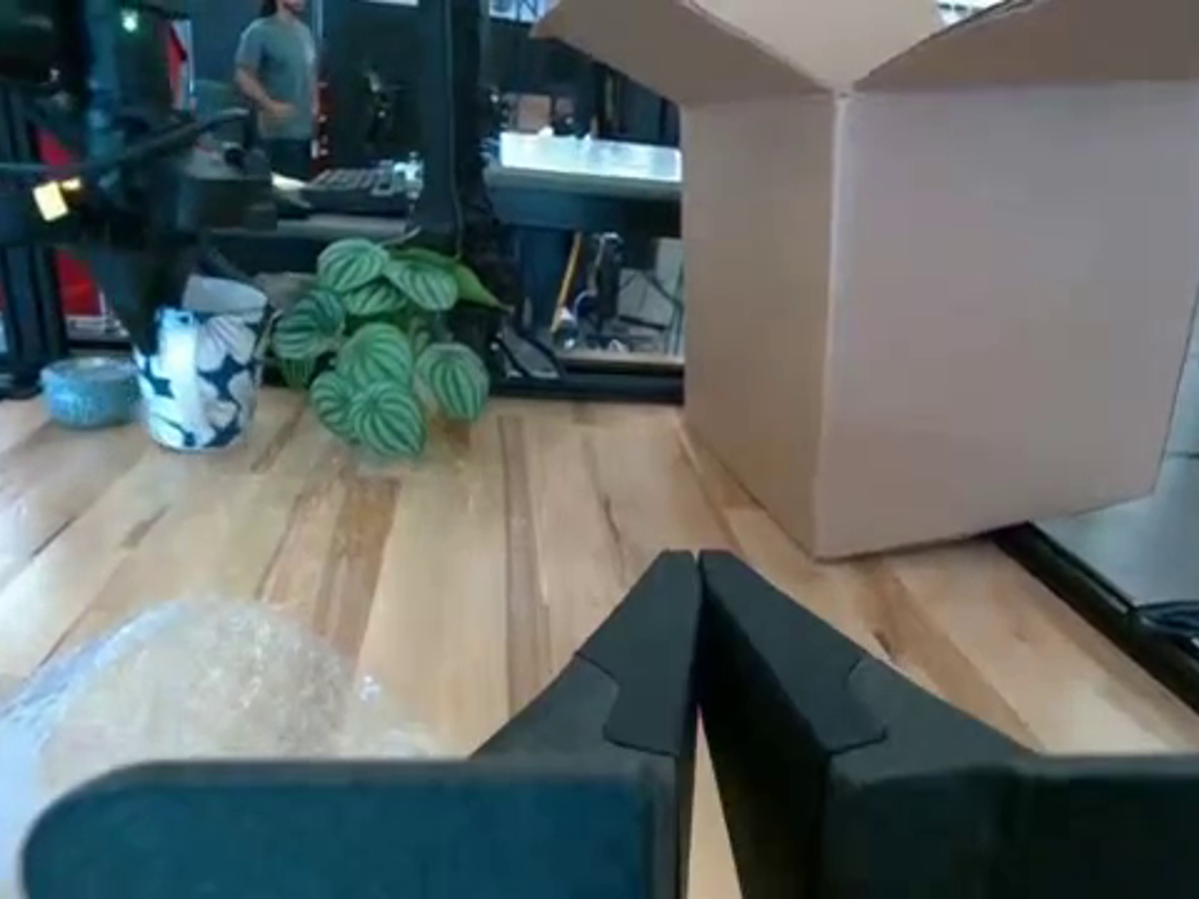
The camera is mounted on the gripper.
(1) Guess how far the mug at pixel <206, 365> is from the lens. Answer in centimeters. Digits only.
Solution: 52.6
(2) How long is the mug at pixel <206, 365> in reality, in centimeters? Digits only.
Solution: 11.7
